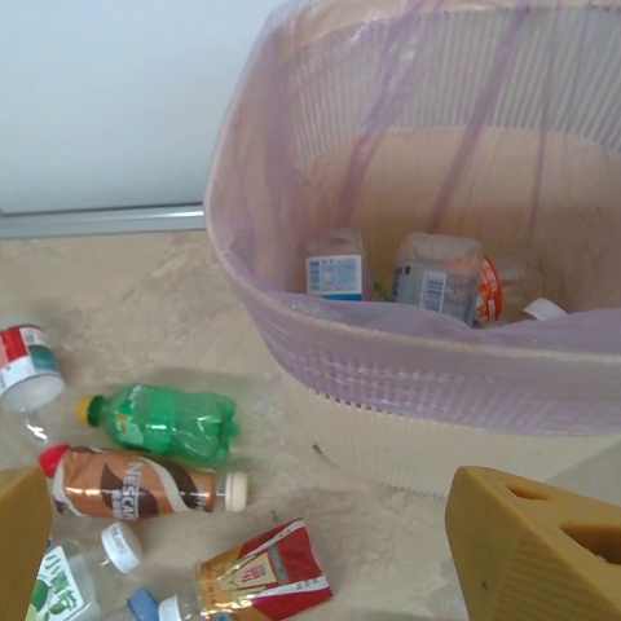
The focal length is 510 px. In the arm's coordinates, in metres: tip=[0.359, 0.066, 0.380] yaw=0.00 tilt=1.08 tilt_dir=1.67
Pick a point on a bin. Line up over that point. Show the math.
Bin: at (414, 349)
Spot straight below the gripper: (336, 618)
Gap right in the image ≈ 0.047 m
Gap up in the image ≈ 0.064 m
Image right, in the arm's axes = (cos(yaw), sin(yaw)) = (cos(0.00), sin(0.00)) = (1.000, 0.000)
Image up, in the arm's axes = (-sin(yaw), cos(yaw)) = (0.000, 1.000)
Move = gap right * image right + gap up * image up = 0.047 * (1.000, 0.000) + 0.064 * (0.000, 1.000) = (0.047, 0.064) m
Goal = tip + move = (0.359, 0.066) + (0.047, 0.064) = (0.406, 0.130) m
Distance to move = sqrt(0.047^2 + 0.064^2) = 0.079 m
Lined up to begin with (within 0.02 m)? 0.079 >= 0.02, so no
